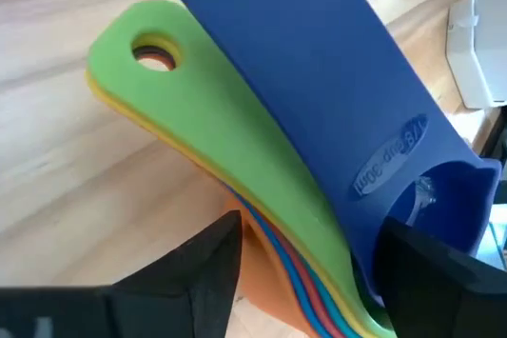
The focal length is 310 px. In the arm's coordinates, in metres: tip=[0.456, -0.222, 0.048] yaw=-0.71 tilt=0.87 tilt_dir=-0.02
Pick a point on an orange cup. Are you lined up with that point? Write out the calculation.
Orange cup: pixel (280, 280)
Going straight down, the gripper lands at: (232, 218)
Offset right in the image ~ -0.012 m (measured parallel to the ground, though from here the point appears right of the landing spot)
Offset up in the image ~ -0.020 m
Image right, in the arm's axes = (cos(yaw), sin(yaw)) = (cos(-0.71), sin(-0.71)) = (0.758, -0.652)
Image up, in the arm's axes = (-sin(yaw), cos(yaw)) = (0.652, 0.758)
Move = offset right * image right + offset up * image up = -0.012 * (0.758, -0.652) + (-0.020) * (0.652, 0.758) = (-0.022, -0.007) m
Goal = tip + move = (0.456, -0.222) + (-0.022, -0.007) = (0.434, -0.229) m
Distance to move = sqrt((-0.022)**2 + (-0.007)**2) = 0.023 m
Lined up (within 0.02 m)? 0.023 >= 0.02, so no
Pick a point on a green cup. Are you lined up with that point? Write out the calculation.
Green cup: pixel (181, 86)
Going straight down, the gripper lands at: (232, 218)
Offset right in the image ~ -0.055 m
Offset up in the image ~ 0.029 m
Image right, in the arm's axes = (cos(yaw), sin(yaw)) = (cos(-0.71), sin(-0.71)) = (0.758, -0.652)
Image up, in the arm's axes = (-sin(yaw), cos(yaw)) = (0.652, 0.758)
Move = offset right * image right + offset up * image up = -0.055 * (0.758, -0.652) + 0.029 * (0.652, 0.758) = (-0.023, 0.058) m
Goal = tip + move = (0.456, -0.222) + (-0.023, 0.058) = (0.433, -0.164) m
Distance to move = sqrt((-0.023)**2 + 0.058**2) = 0.062 m
Lined up (within 0.02 m)? 0.062 >= 0.02, so no
